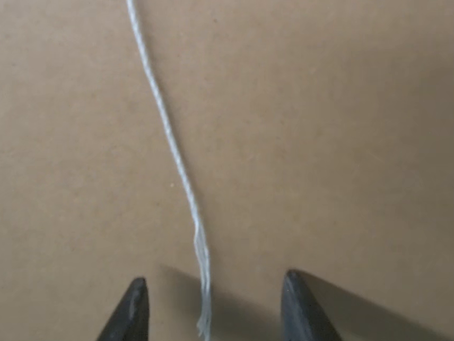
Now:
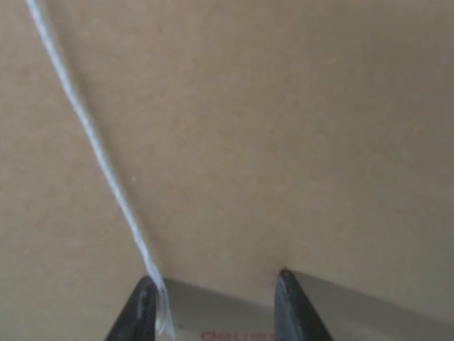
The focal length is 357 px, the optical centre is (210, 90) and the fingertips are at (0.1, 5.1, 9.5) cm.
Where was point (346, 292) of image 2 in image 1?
[366, 307]
